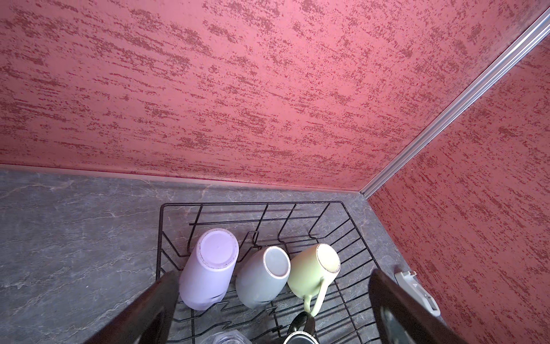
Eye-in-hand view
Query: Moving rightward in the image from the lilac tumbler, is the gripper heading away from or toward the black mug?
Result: toward
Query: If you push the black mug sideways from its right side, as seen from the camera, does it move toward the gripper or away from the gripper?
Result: toward the gripper
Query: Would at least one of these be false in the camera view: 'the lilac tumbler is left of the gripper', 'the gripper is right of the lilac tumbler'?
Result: no
